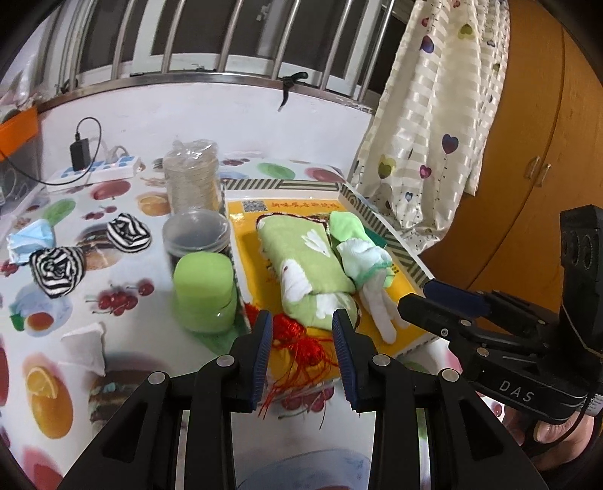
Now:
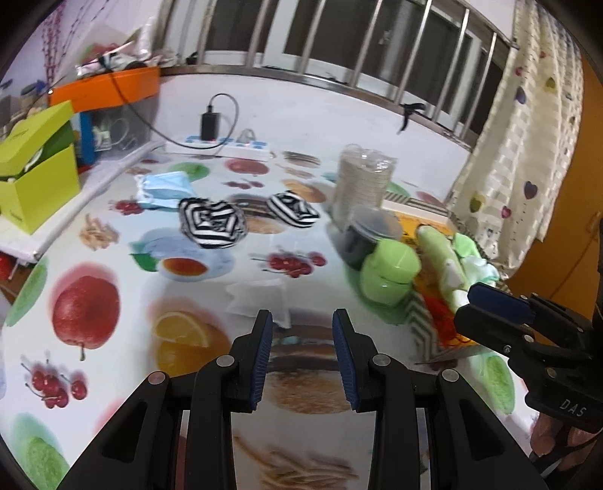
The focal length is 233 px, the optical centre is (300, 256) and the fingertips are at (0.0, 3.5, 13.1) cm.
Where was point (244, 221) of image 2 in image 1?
[77, 262]
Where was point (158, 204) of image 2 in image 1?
[23, 261]
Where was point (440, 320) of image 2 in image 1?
[291, 343]
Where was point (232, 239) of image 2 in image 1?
[70, 284]
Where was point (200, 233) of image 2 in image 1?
[48, 284]
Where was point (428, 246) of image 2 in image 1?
[267, 244]
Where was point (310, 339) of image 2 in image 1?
[127, 385]
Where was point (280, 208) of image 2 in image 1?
[113, 236]
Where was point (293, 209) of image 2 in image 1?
[125, 233]
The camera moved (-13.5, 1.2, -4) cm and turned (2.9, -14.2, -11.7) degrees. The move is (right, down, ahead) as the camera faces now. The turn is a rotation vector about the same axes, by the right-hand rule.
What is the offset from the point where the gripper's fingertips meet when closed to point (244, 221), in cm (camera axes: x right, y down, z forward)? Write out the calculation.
In image 1: (77, 262)
Lens distortion: too large to triangulate
Estimated depth ~ 27.4 cm
Right of the camera ~ -6.9 cm
Down from the camera ~ -4.2 cm
From the fingertips = (right, down, depth) - fingertips = (-6.9, -4.2, 27.4) - (0.0, 3.5, 13.1) = (-6.9, -7.7, 14.3) cm
Between the fingers? no
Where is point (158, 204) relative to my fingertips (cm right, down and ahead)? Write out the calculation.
In image 1: (23, 261)
Lens distortion: too large to triangulate
Estimated depth ~ 25.7 cm
Right of the camera ~ -18.6 cm
Down from the camera ~ -6.7 cm
From the fingertips = (right, down, depth) - fingertips = (-18.6, -6.7, 25.7) - (0.0, 3.5, 13.1) = (-18.6, -10.2, 12.6) cm
Between the fingers? no
